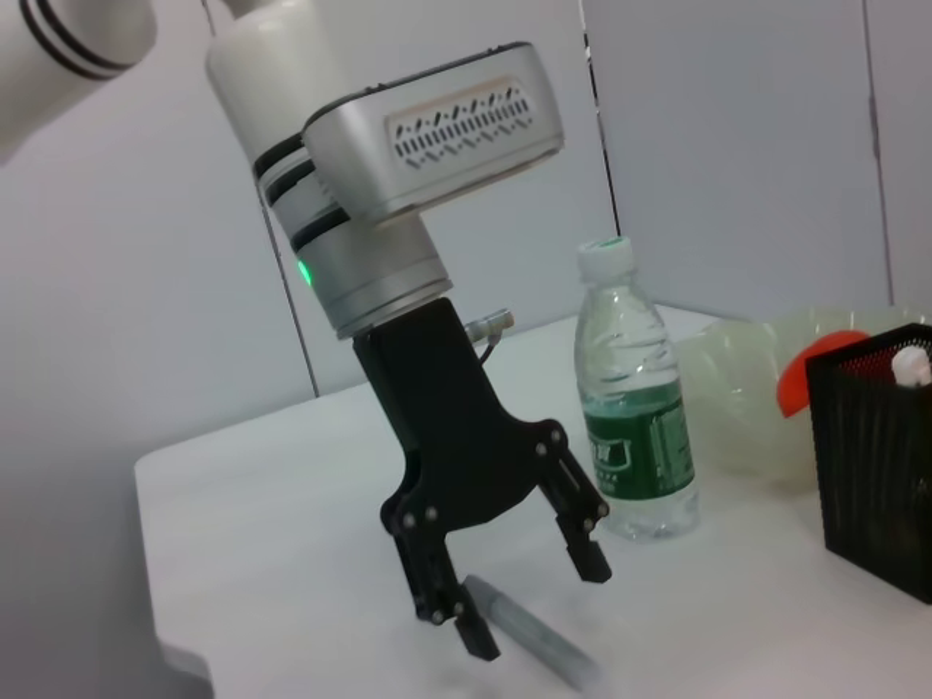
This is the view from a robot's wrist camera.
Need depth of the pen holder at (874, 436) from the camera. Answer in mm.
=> Approximately 424 mm.
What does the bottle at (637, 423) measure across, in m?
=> About 0.059 m, judging by the image.
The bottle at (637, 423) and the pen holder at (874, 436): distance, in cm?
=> Looks like 13.0 cm.
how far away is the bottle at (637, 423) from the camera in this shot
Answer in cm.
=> Looks like 51.2 cm.
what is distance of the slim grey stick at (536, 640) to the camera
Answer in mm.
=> 447 mm.
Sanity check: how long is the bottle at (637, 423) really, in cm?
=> I make the bottle at (637, 423) about 18.2 cm.
